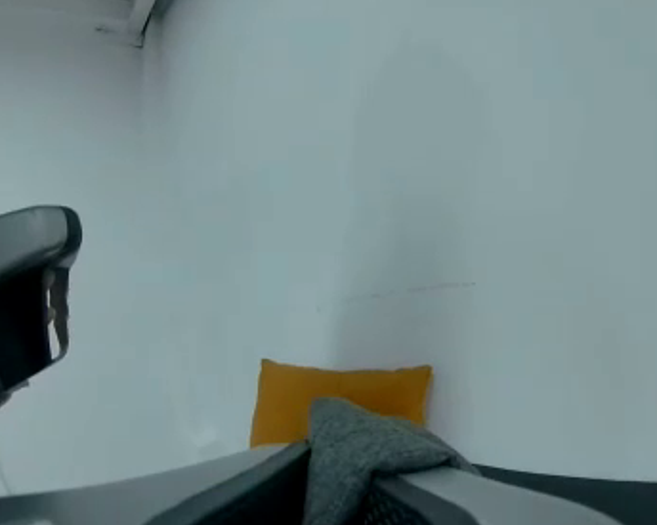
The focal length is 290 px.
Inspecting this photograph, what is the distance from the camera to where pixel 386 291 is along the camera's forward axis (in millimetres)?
471

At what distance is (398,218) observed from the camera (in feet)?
1.49

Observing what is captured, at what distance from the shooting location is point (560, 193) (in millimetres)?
298

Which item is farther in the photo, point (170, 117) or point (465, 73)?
point (170, 117)

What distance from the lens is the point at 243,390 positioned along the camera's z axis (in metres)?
0.76

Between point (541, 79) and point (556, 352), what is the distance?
1.137ft

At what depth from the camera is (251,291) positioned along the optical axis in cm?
72.7

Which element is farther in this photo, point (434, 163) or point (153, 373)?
point (153, 373)

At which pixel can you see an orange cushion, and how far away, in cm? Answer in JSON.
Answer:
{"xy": [344, 388], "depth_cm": 45.2}

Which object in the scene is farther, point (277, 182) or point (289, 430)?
point (277, 182)

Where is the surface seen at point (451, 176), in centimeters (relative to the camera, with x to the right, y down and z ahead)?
(17.3, -12.5, 39.4)

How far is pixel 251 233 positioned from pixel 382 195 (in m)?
0.38

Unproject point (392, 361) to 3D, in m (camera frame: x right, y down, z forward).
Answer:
(0.108, 0.164, 0.455)

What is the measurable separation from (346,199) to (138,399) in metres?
1.16

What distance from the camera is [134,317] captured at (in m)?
1.06

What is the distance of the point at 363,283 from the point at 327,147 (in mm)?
267

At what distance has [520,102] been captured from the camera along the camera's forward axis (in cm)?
32.3

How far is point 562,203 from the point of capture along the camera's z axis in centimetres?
29.7
